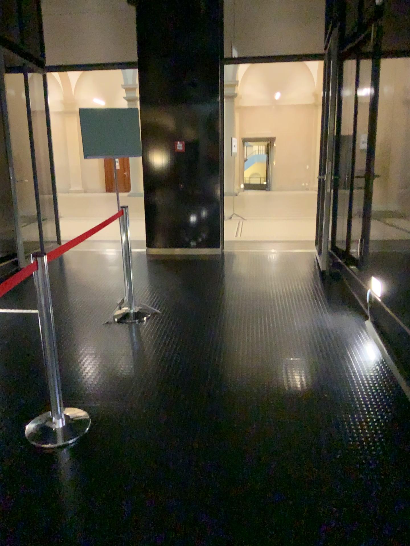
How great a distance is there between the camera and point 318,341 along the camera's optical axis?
11.6 ft

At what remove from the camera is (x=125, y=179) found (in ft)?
13.0

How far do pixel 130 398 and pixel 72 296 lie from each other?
5.30ft

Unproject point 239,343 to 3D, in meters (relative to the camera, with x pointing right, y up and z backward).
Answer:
(0.28, -0.60, -3.56)

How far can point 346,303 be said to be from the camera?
4145 millimetres

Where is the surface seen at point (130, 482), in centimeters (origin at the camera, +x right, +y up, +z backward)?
(-34, -100, -211)

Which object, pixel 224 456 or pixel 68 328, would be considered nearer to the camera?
pixel 224 456

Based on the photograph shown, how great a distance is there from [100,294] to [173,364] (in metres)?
1.31

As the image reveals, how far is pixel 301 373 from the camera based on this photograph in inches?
122

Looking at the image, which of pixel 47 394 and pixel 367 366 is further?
pixel 367 366

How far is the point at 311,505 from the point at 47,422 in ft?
4.77

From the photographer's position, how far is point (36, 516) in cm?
193

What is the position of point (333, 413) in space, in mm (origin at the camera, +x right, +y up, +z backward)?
(737, -840, -2590)

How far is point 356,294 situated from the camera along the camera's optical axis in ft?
13.2

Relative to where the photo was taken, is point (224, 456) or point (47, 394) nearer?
point (224, 456)

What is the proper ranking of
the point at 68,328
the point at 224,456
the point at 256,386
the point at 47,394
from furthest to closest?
the point at 68,328
the point at 256,386
the point at 47,394
the point at 224,456

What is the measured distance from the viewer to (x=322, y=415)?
2584 mm

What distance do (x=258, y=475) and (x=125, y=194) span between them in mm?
2640

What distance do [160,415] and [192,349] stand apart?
0.80 metres

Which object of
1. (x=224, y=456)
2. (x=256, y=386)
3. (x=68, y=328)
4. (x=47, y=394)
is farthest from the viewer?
(x=68, y=328)

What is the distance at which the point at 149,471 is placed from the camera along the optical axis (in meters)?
2.19

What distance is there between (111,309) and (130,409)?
5.12 feet

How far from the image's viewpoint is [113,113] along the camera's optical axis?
385cm
